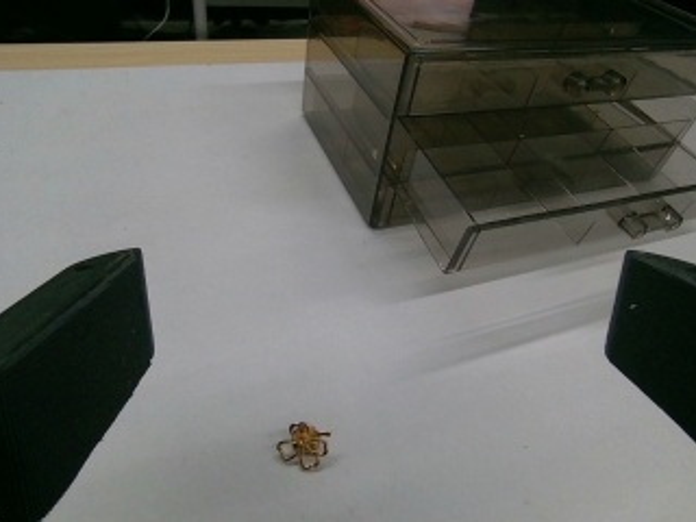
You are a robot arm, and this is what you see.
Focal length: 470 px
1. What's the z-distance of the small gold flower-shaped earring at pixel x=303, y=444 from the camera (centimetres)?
18.0 centimetres from the camera.
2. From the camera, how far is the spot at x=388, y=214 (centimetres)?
27.2 centimetres, roughly.
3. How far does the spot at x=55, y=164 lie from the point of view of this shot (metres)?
Its depth is about 0.284 metres.
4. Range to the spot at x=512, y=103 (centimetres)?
It's 24.8 centimetres away.
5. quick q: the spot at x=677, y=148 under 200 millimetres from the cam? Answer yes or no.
No
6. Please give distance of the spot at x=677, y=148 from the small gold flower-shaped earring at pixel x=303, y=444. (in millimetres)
It's about 319 millimetres.
